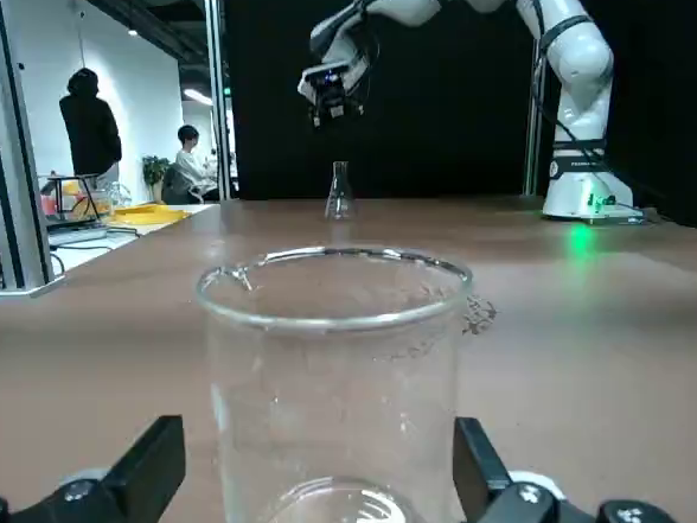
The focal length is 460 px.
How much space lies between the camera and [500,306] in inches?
19.30

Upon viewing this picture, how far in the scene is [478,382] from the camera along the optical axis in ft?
1.083

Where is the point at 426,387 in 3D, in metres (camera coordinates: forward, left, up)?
(0.146, -0.025, -0.040)

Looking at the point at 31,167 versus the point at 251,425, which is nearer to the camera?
the point at 251,425

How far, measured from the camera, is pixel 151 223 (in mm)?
1173

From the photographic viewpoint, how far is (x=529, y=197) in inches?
63.75

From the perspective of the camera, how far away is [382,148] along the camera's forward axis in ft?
5.746

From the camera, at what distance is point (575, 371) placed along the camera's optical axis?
1.122 feet

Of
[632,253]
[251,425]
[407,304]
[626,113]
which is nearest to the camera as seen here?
[251,425]

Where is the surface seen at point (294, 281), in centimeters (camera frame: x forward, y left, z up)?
(17.0, 2.0, -0.8)

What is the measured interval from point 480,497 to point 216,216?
1.257 metres

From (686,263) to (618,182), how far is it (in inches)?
19.01

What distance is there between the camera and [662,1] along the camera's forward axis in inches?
43.35

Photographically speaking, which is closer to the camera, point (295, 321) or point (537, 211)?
point (295, 321)

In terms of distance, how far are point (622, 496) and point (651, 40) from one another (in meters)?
1.281

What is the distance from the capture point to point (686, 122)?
3.365ft

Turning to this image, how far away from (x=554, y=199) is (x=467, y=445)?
1.111 m
